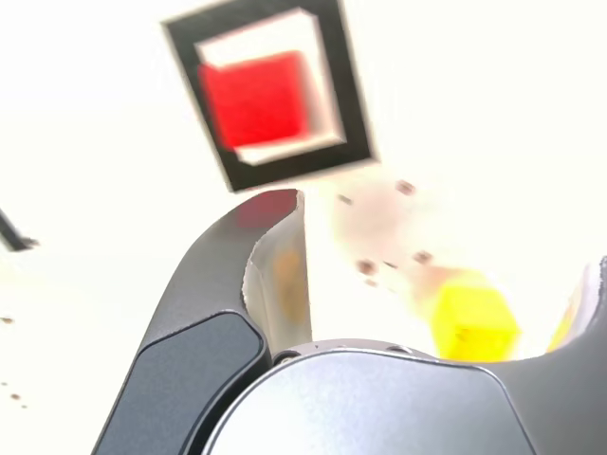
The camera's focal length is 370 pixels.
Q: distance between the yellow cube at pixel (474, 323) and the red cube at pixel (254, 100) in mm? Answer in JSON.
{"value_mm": 191}

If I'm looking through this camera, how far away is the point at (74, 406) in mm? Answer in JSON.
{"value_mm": 386}

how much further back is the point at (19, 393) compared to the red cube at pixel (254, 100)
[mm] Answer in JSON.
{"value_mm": 209}

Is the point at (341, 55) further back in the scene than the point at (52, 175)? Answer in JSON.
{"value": false}

